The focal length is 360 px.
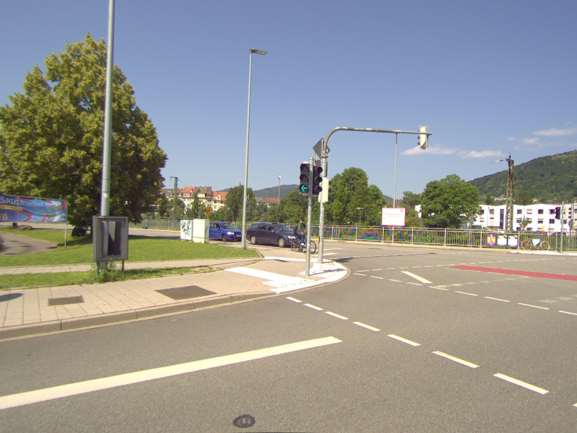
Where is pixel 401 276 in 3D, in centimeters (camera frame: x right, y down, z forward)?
(318, 164, 1014)

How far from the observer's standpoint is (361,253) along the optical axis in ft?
56.7

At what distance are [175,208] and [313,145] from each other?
5983 centimetres

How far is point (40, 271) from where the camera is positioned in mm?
7481

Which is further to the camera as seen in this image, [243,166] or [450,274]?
[243,166]

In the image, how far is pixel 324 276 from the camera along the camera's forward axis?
970cm

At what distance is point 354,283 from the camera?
28.8 feet

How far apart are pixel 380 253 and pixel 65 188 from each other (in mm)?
18436

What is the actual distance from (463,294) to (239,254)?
7.78 m

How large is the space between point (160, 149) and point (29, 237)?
43.7ft

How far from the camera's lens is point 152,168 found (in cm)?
2396

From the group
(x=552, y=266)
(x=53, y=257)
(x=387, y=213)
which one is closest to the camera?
(x=53, y=257)

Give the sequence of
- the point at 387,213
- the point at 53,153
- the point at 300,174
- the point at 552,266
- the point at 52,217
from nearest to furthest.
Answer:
the point at 300,174, the point at 552,266, the point at 52,217, the point at 53,153, the point at 387,213

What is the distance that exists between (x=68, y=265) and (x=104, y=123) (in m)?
4.18

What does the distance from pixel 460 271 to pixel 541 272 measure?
2587mm

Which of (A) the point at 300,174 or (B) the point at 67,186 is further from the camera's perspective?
(B) the point at 67,186

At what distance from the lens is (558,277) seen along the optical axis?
419 inches

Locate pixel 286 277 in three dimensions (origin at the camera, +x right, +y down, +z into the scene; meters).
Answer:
(-0.06, 1.50, 9.09)

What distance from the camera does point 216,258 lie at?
1158cm

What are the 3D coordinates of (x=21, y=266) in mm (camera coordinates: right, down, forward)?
(-6954, 1246, 9014)

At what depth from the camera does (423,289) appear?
26.4 ft

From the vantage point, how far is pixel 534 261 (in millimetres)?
15510

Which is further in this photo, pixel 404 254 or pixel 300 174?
pixel 404 254
